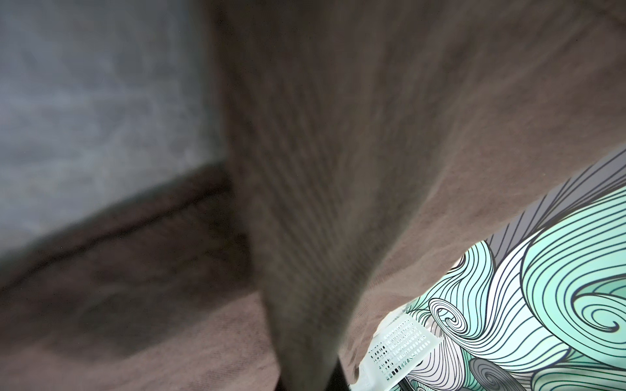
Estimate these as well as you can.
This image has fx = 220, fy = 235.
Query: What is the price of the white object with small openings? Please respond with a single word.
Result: Indeterminable
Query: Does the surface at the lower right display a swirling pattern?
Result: Yes, it does.
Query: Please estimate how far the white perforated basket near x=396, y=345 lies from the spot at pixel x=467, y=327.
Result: 186 mm.
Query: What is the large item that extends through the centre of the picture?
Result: A piece of brown fabric
